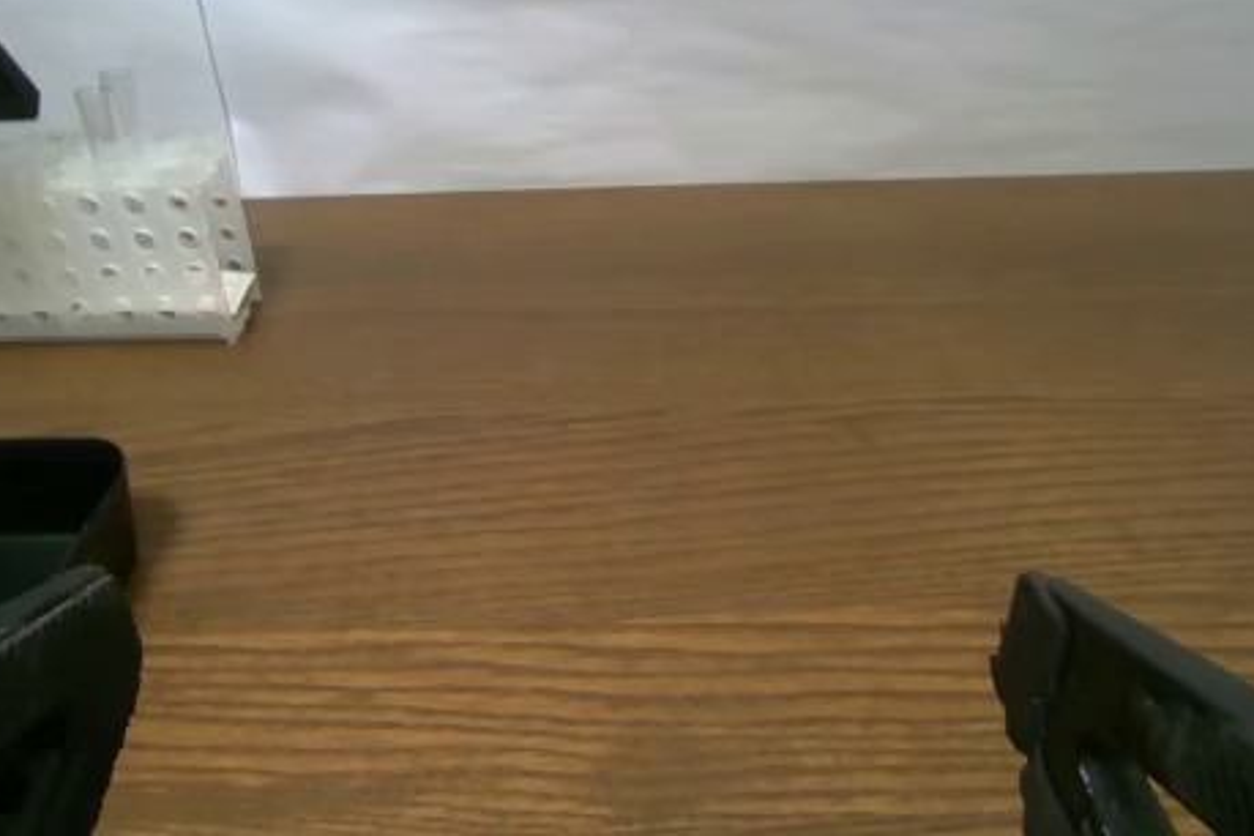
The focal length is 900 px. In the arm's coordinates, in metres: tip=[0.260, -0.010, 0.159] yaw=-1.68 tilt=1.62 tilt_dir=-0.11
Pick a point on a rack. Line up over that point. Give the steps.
Rack: pixel (47, 236)
Where the gripper would land: below the picture
Gap right in the picture ≈ -0.279 m
Gap up in the picture ≈ 0.311 m
Picture right, in the arm's axes = (cos(yaw), sin(yaw)) = (cos(-1.68), sin(-1.68)) = (-0.109, -0.994)
Picture up, in the arm's axes = (-sin(yaw), cos(yaw)) = (0.994, -0.109)
Move = gap right · picture right + gap up · picture up = -0.279 · (-0.109, -0.994) + 0.311 · (0.994, -0.109) = (0.340, 0.243) m
Goal = tip + move = (0.260, -0.010) + (0.340, 0.243) = (0.600, 0.233) m
Length of the move = √(0.340² + 0.243²) = 0.418 m
Already lined up (within 0.02 m)? 0.418 ≥ 0.02, so no
